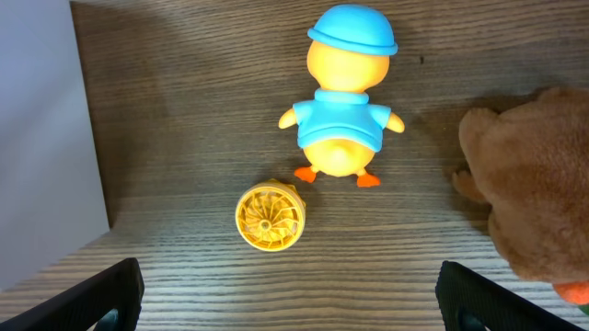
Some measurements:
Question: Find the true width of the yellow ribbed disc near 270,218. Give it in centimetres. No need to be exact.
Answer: I'd say 5 centimetres.

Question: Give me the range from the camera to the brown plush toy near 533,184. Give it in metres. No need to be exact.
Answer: Looks like 0.15 metres.

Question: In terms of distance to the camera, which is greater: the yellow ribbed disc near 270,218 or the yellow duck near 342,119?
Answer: That's the yellow ribbed disc.

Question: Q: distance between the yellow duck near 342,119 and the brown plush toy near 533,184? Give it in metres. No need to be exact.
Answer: I'd say 0.10 metres.

